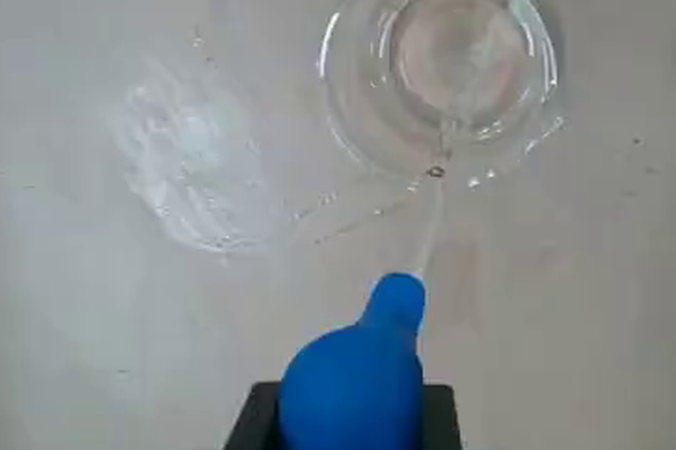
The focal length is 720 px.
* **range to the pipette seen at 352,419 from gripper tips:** 24 mm
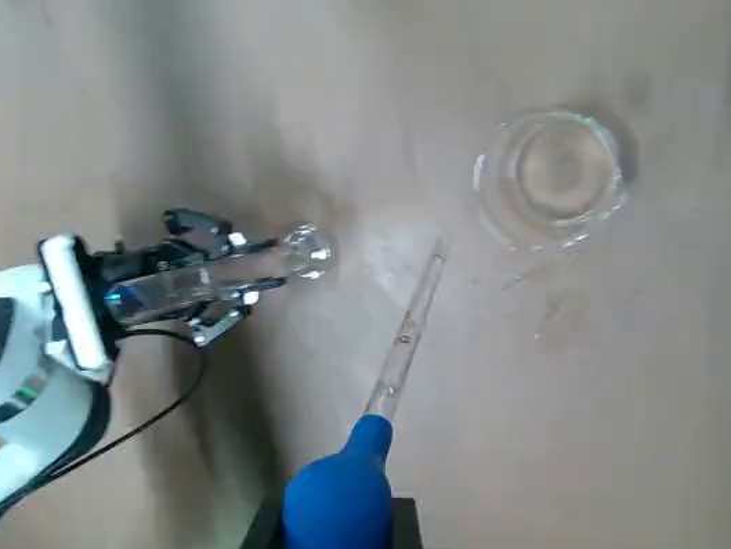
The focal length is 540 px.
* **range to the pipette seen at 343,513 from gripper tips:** 25 mm
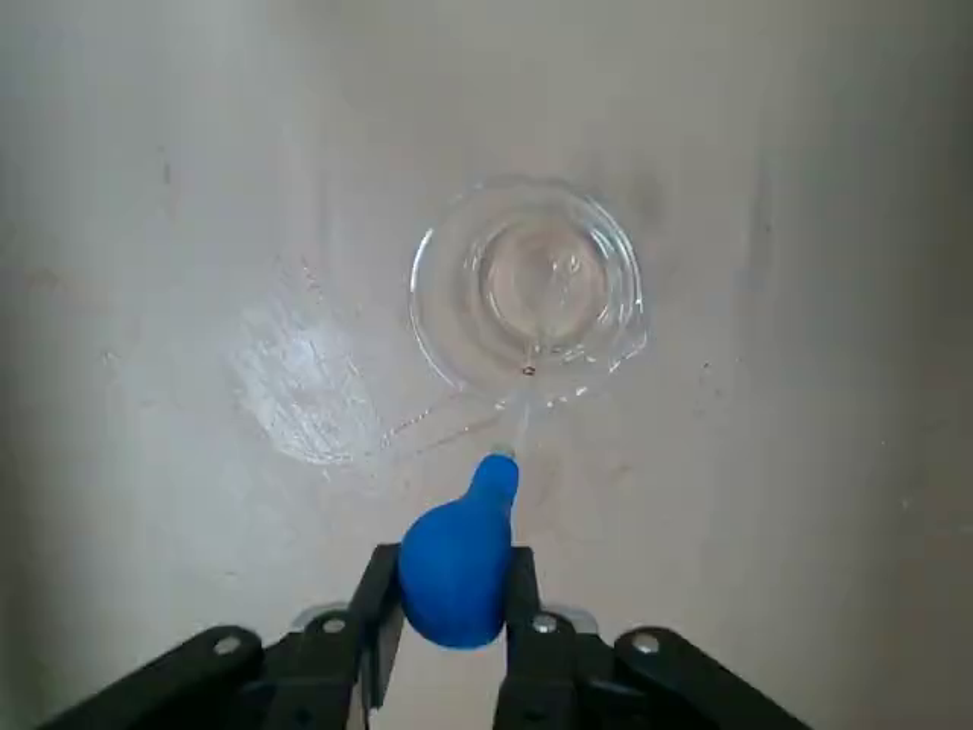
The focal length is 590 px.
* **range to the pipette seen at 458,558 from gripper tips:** 23 mm
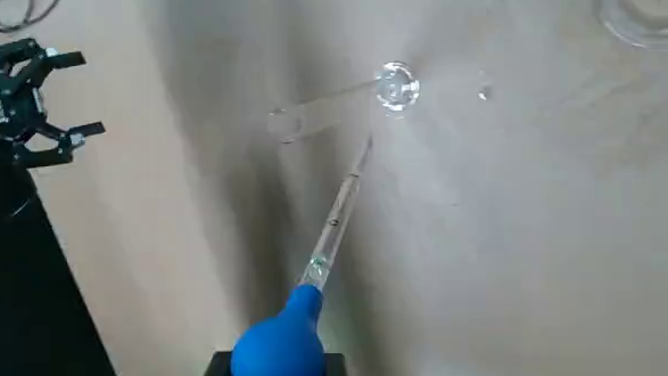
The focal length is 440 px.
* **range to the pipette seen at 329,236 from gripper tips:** 99 mm
